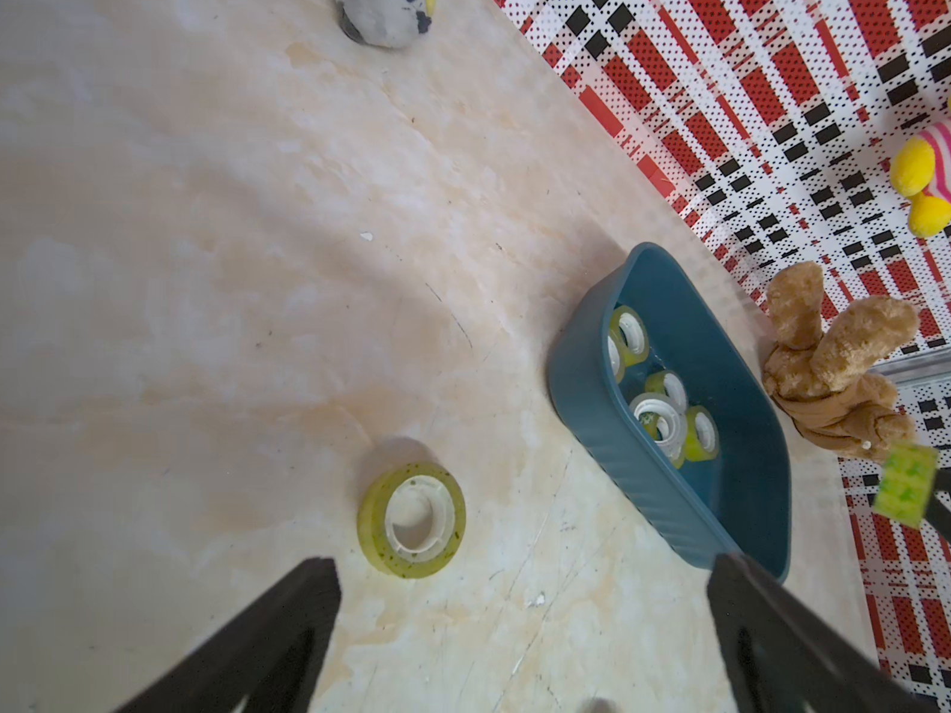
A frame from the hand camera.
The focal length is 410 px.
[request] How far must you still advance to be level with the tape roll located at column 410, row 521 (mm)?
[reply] around 81 mm
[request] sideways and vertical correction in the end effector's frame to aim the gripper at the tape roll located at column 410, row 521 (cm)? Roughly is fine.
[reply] 5 cm left, 7 cm down
